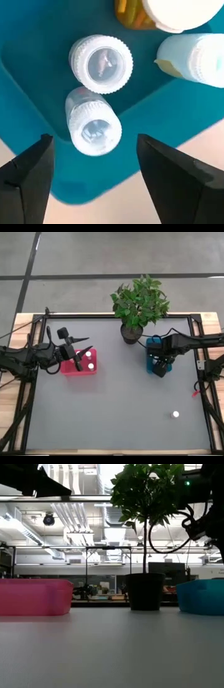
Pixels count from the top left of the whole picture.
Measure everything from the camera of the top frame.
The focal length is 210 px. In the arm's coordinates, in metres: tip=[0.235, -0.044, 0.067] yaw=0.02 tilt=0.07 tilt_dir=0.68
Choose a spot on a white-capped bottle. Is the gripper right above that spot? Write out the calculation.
White-capped bottle: at (94, 127)
Spot straight below the gripper: (98, 134)
Error right in the picture ≈ -0.002 m
Error up in the picture ≈ 0.004 m
Picture right, in the arm's axes = (cos(yaw), sin(yaw)) = (cos(0.02), sin(0.02)) = (1.000, 0.020)
Picture up, in the arm's axes = (-sin(yaw), cos(yaw)) = (-0.020, 1.000)
Move = error right × picture right + error up × picture up = -0.002 × (1.000, 0.020) + 0.004 × (-0.020, 1.000) = (-0.002, 0.004) m
New position = tip + move = (0.235, -0.044) + (-0.002, 0.004) = (0.233, -0.040) m
Length of the move = √((-0.002)² + 0.004²) = 0.004 m
Lined up (within 0.02 m)? 0.004 < 0.02, so yes
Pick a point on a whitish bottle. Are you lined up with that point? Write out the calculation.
Whitish bottle: at (207, 59)
Spot straight below the gripper: (98, 134)
Error right in the picture ≈ 0.064 m
Error up in the picture ≈ 0.044 m
Picture right, in the arm's axes = (cos(yaw), sin(yaw)) = (cos(0.02), sin(0.02)) = (1.000, 0.020)
Picture up, in the arm's axes = (-sin(yaw), cos(yaw)) = (-0.020, 1.000)
Move = error right × picture right + error up × picture up = 0.064 × (1.000, 0.020) + 0.044 × (-0.020, 1.000) = (0.063, 0.045) m
New position = tip + move = (0.235, -0.044) + (0.063, 0.045) = (0.298, 0.001) m
Length of the move = √(0.063² + 0.045²) = 0.077 m
Lined up (within 0.02 m)? 0.077 ≥ 0.02, so no
